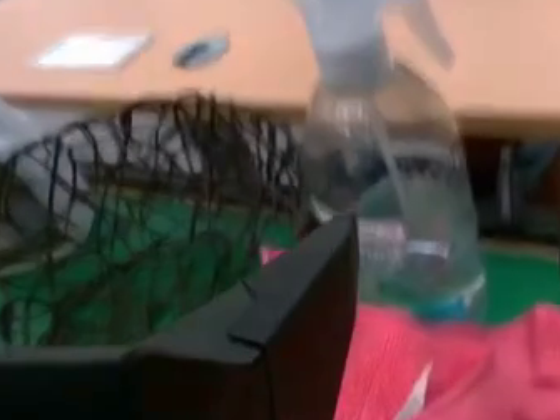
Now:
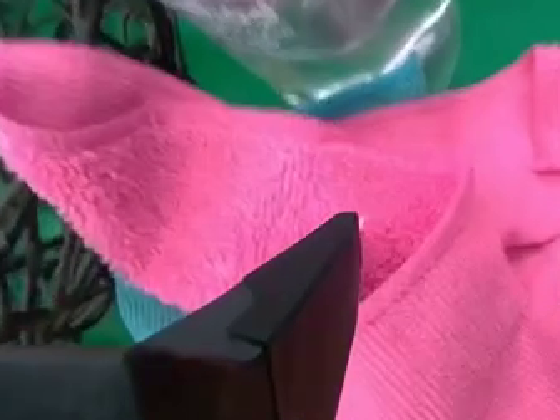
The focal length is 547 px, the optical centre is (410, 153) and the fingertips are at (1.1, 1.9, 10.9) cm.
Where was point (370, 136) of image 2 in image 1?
[438, 333]
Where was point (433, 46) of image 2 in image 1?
[474, 296]
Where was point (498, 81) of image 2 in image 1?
[513, 324]
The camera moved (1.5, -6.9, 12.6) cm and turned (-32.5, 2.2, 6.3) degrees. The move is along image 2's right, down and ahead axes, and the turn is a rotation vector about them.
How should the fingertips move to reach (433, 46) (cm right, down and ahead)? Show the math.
Same point in image 1: (474, 296)
Lens distortion: small
Without the rotation = (474, 296) rotated by (32.5, -2.2, -6.3) degrees = (451, -30)
Shift in y = -30 − 46 = -76 px
Pixels from centre = -30 − 153 = -183 px
Depth = (focal length × move down − pixels from centre × move ahead) / shift = (547 × (-6.9) − (-183) × 12.6) / (-76) = (-3774.3 − (-2305.8)) / (-76) = -1468.5 / (-76) = 19.3 cm
Right of the camera = (x − centre x) × depth / focal length = (433 − 410) × 19.3 / 547 = 0.8 cm
Down from the camera = (y − centre y) × depth / focal length = (46 − 153) × 19.3 / 547 = -3.8 cm
From the fingertips = (right, down, depth) − fingertips = (0.8, -3.8, 19.3) − (1.1, 1.9, 10.9) = (-0.3, -5.7, 8.4) cm
Between the fingers? no
